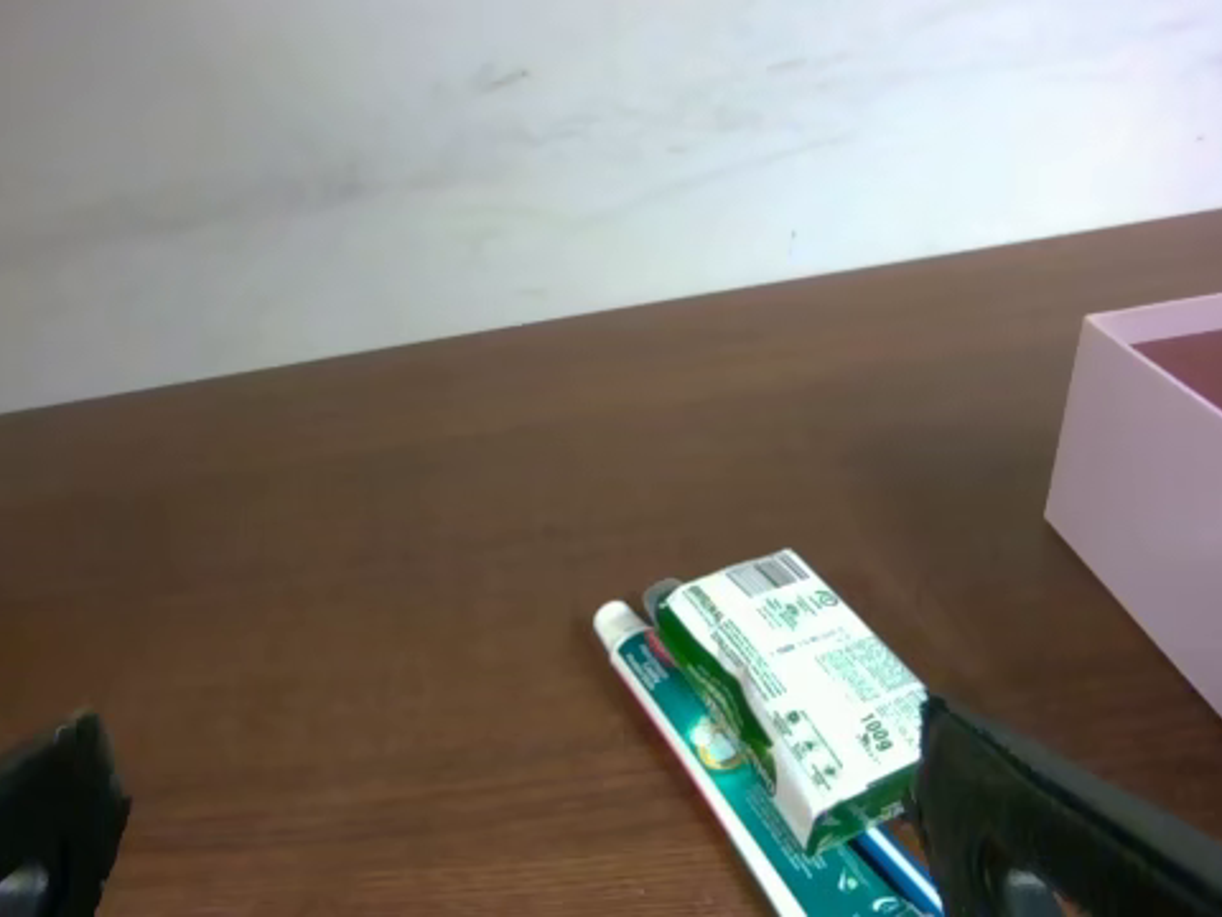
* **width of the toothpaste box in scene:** 5 cm
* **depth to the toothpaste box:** 25 cm
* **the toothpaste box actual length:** 9 cm
